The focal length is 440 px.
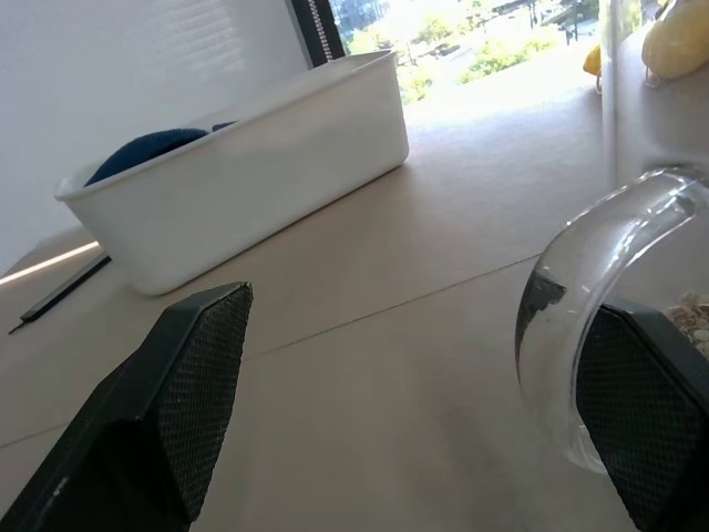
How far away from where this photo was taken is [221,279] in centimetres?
28.6

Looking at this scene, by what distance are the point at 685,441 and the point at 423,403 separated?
87 millimetres

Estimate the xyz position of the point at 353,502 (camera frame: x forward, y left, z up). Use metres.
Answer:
(0.122, 0.000, -0.065)

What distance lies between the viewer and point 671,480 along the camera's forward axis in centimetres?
6.3

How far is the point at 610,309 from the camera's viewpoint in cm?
7.7

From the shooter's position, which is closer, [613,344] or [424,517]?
[613,344]

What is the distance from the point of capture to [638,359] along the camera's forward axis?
0.229ft

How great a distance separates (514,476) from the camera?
10.7 cm

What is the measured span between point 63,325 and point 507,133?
358 mm

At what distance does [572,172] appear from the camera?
262mm

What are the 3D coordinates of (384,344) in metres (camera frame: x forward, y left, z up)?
(0.178, -0.012, -0.031)

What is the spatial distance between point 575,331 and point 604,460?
0.076ft

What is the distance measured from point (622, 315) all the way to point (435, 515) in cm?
6.9

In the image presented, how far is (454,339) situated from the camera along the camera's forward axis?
0.165m

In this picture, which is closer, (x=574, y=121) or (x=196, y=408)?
(x=196, y=408)

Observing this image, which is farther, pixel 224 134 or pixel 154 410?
pixel 224 134

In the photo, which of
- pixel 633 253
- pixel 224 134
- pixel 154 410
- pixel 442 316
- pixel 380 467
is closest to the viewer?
pixel 154 410

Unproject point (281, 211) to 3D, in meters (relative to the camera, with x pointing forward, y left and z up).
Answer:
(0.298, 0.049, 0.036)

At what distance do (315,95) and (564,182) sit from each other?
15.8 centimetres

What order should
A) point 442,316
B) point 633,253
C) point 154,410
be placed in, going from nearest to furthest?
point 154,410 < point 633,253 < point 442,316

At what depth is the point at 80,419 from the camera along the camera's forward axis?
5.8 centimetres

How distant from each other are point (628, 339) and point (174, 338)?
72 millimetres

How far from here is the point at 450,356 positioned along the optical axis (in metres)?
0.158
